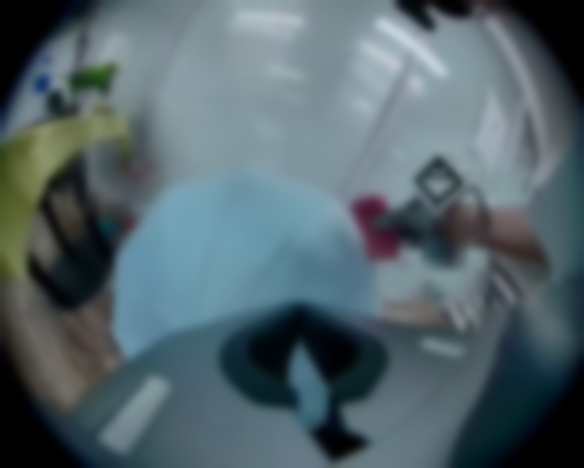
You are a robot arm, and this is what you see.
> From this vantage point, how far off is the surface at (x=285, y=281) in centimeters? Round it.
Its depth is about 24 centimetres.
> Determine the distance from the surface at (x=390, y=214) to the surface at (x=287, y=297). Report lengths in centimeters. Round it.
Straight line: 24 centimetres.
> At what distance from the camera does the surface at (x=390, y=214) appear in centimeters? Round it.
Close to 22 centimetres.
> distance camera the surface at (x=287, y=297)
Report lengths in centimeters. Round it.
23 centimetres.
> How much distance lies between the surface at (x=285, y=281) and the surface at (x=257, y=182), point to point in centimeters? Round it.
Roughly 24 centimetres.
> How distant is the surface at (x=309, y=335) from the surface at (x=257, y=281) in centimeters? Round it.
roughly 16 centimetres
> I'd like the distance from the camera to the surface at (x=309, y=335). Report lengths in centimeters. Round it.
Somewhere near 9 centimetres.
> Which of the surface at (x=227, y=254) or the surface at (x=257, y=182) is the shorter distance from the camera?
the surface at (x=227, y=254)
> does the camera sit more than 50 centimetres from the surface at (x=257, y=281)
no
